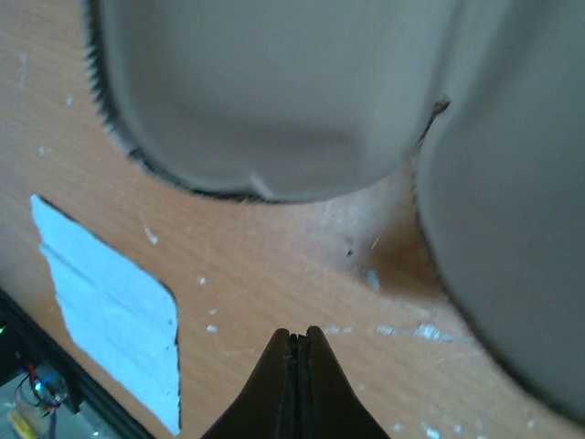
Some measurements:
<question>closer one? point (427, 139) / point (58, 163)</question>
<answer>point (427, 139)</answer>
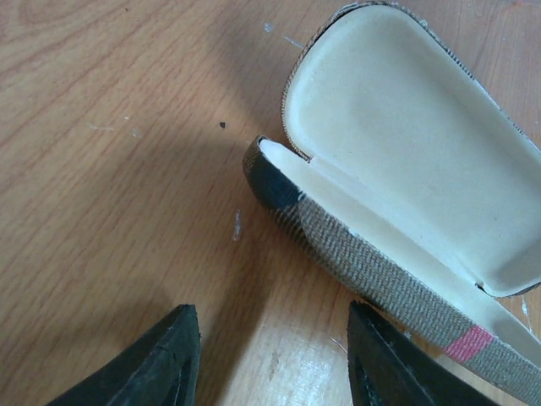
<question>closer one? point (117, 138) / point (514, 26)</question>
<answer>point (117, 138)</answer>
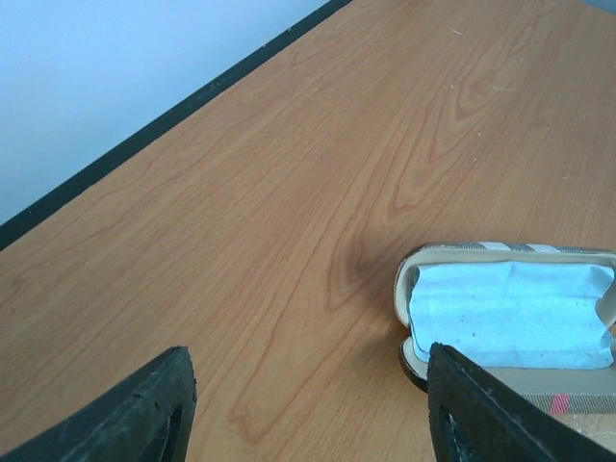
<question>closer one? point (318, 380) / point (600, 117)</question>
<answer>point (318, 380)</answer>
